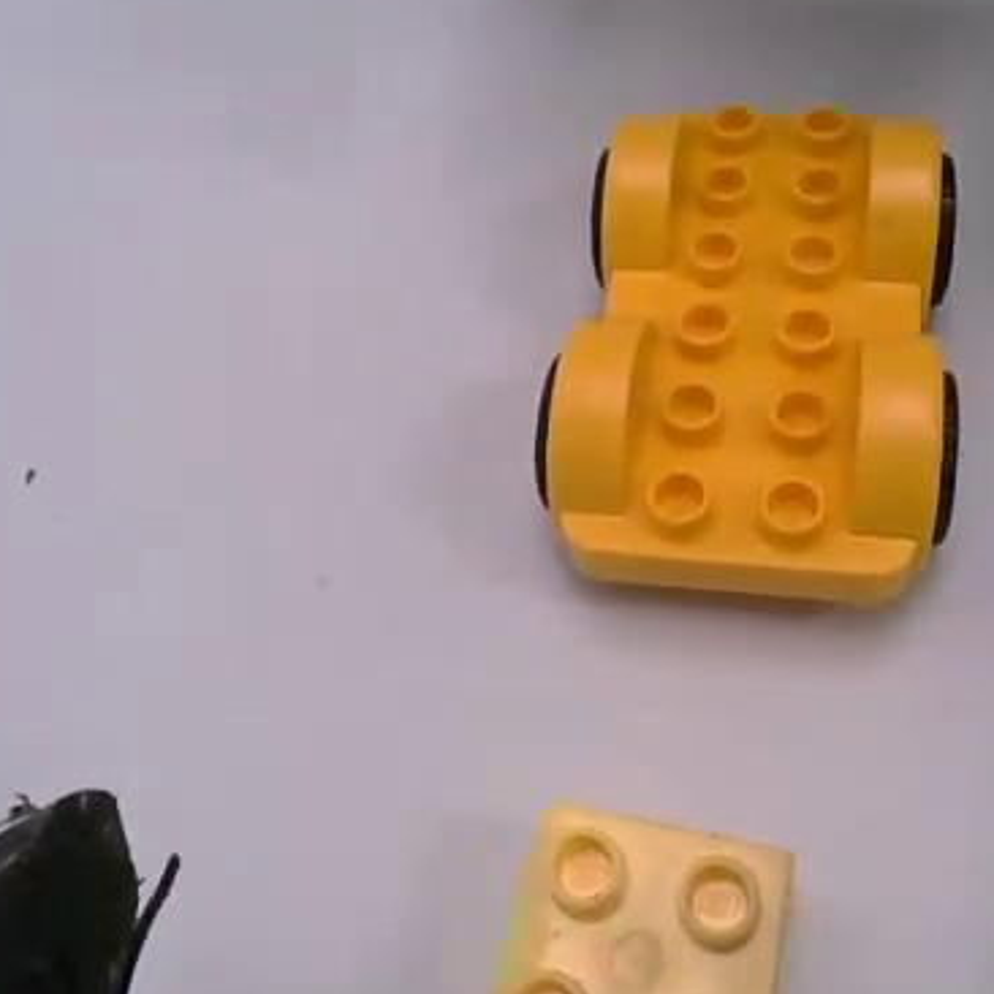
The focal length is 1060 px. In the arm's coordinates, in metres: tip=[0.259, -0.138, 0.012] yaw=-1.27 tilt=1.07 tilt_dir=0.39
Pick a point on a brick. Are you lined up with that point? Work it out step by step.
Brick: pixel (636, 970)
Spot straight below the gripper: (691, 937)
Error right in the picture ≈ -0.006 m
Error up in the picture ≈ -0.003 m
Picture right, in the arm's axes = (cos(yaw), sin(yaw)) = (cos(-1.27), sin(-1.27)) = (0.296, -0.955)
Picture up, in the arm's axes = (-sin(yaw), cos(yaw)) = (0.955, 0.296)
Move = error right × picture right + error up × picture up = -0.006 × (0.296, -0.955) + (-0.003) × (0.955, 0.296) = (-0.005, 0.005) m
Goal = tip + move = (0.259, -0.138) + (-0.005, 0.005) = (0.254, -0.133) m
Distance to move = √((-0.005)² + 0.005²) = 0.007 m
Lined up (within 0.02 m)? 0.007 < 0.02, so yes
